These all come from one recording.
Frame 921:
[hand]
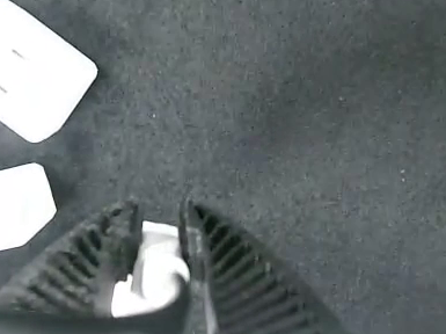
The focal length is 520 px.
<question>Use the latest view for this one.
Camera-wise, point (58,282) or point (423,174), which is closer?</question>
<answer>Point (58,282).</answer>
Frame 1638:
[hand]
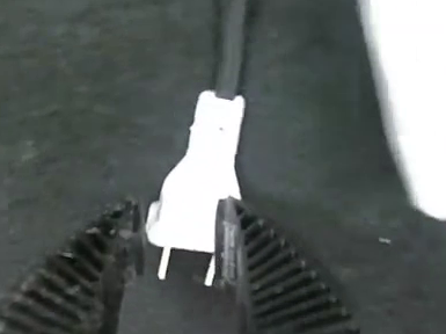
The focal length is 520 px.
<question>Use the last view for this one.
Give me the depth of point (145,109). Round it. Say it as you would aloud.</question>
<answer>Twelve centimetres.</answer>
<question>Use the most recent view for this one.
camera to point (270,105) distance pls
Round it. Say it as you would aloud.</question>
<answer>Twelve centimetres.</answer>
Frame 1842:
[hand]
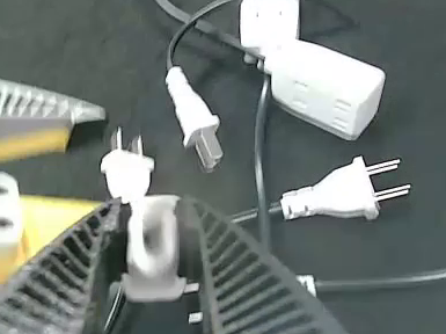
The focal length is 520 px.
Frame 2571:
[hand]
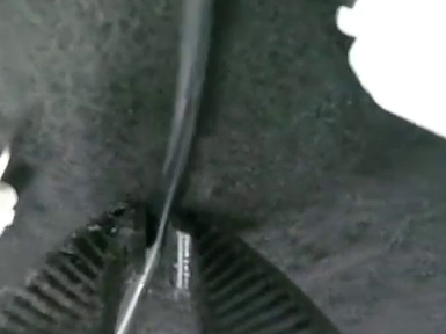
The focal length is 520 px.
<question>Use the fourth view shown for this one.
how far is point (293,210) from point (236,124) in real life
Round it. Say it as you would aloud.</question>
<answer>Three centimetres.</answer>
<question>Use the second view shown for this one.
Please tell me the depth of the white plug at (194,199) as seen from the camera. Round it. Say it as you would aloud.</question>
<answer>Thirteen centimetres.</answer>
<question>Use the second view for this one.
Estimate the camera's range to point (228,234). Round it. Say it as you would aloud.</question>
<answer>Twelve centimetres.</answer>
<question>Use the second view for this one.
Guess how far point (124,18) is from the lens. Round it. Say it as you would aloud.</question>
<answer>Eleven centimetres.</answer>
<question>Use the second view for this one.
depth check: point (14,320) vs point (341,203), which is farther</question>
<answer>Point (341,203).</answer>
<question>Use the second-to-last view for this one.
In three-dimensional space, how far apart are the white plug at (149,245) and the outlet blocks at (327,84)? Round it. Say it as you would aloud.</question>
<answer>Fifteen centimetres.</answer>
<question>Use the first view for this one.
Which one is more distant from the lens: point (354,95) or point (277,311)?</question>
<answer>Point (354,95).</answer>
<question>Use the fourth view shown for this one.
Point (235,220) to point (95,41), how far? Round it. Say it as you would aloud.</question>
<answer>Five centimetres.</answer>
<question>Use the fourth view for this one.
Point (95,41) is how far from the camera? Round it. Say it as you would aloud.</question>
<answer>Ten centimetres.</answer>
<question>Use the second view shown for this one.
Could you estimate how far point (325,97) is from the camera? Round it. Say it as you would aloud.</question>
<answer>Eleven centimetres.</answer>
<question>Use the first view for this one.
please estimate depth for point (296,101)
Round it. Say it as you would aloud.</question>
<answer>Eighteen centimetres.</answer>
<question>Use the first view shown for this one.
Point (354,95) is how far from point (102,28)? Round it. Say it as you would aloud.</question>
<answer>Nine centimetres.</answer>
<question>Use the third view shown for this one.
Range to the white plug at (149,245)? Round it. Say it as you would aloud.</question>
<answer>Twelve centimetres.</answer>
